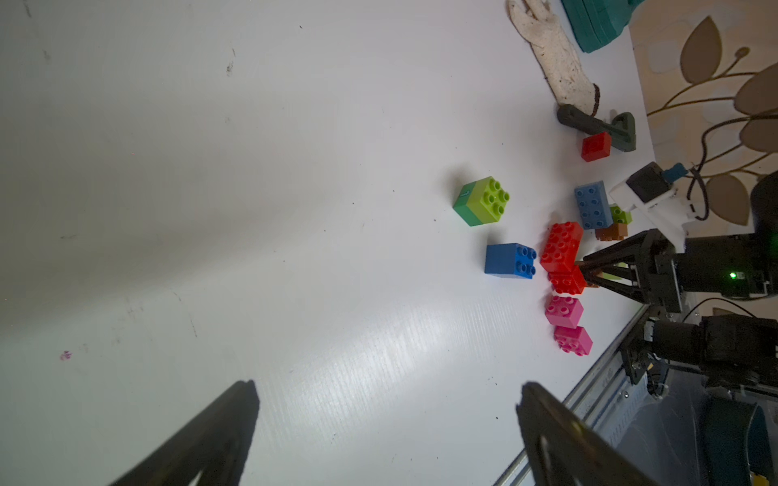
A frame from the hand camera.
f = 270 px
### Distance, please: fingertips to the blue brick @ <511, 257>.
Estimated at 0.234 metres.

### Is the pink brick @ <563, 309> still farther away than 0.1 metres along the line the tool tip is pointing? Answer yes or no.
yes

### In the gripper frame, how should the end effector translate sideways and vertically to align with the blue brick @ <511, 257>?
Shift 0.131 metres to the right and 0.055 metres down.

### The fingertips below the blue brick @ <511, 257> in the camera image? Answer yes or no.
Yes.

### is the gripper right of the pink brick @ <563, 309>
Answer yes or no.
no

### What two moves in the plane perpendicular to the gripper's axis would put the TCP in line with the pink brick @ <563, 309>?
To line the gripper up with the pink brick @ <563, 309> in its own frame, it should move 0.226 metres to the right and 0.142 metres down.

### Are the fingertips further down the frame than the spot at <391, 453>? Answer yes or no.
No.

